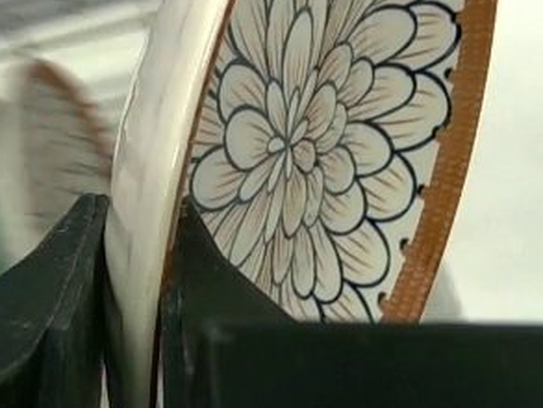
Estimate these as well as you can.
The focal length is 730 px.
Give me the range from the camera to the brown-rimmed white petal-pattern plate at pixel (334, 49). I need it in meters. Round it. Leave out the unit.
0.22
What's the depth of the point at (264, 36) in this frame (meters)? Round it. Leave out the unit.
0.18
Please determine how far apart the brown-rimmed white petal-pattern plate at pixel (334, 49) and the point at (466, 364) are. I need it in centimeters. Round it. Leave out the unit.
19
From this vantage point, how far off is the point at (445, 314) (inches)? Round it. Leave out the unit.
23
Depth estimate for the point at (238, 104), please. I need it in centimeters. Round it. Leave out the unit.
18
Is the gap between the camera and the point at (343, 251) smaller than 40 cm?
yes
